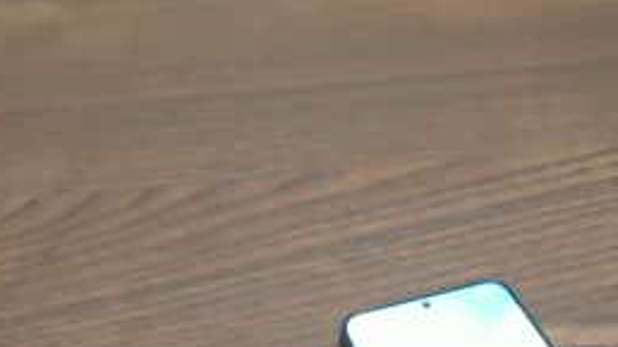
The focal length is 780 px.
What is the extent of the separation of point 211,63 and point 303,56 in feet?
0.20

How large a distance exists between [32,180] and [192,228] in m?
0.10

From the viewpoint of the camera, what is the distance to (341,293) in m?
0.35

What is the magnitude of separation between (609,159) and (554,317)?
130mm

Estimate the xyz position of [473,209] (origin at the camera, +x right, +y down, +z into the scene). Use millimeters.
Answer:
(82, 17, 392)

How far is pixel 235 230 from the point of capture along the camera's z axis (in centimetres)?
37.7

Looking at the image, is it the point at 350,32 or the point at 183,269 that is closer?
the point at 183,269

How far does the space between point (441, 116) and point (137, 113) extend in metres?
0.18

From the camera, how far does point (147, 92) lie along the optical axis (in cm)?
48.0

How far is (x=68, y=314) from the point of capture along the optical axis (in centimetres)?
33.4

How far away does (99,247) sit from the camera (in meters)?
0.37

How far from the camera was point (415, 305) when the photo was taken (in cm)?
32.9

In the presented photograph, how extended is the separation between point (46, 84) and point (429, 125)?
0.24 meters

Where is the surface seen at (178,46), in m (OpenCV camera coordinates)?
(-0.090, -0.088, 0.532)

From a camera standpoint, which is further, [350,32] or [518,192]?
[350,32]

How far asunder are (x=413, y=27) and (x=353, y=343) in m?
0.30

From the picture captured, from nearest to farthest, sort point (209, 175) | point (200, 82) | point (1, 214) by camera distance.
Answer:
point (1, 214), point (209, 175), point (200, 82)

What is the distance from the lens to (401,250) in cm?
36.9

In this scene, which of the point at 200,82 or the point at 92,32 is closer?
the point at 200,82

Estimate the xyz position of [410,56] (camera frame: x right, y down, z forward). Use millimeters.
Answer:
(69, -80, 521)

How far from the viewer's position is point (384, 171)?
1.370ft

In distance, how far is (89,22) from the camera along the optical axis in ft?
1.83

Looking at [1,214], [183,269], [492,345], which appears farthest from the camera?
[1,214]
